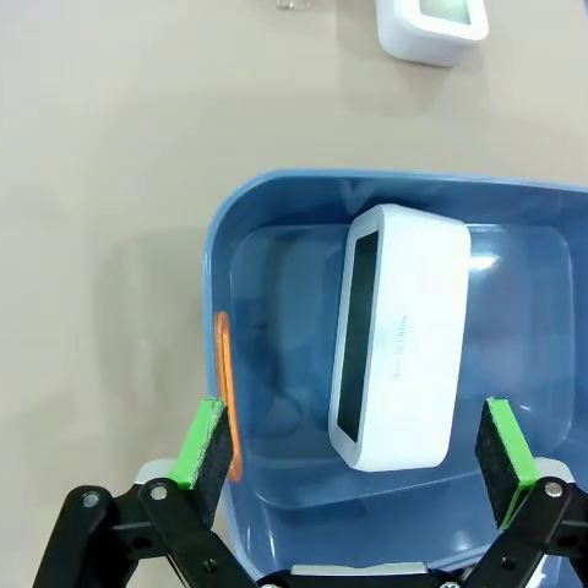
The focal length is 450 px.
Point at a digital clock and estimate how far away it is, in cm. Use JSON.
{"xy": [397, 337], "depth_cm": 20.4}
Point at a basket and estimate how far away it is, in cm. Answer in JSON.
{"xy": [433, 190], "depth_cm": 21.6}
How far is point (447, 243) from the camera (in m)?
0.213
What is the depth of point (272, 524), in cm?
24.5
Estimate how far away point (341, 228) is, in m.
0.276
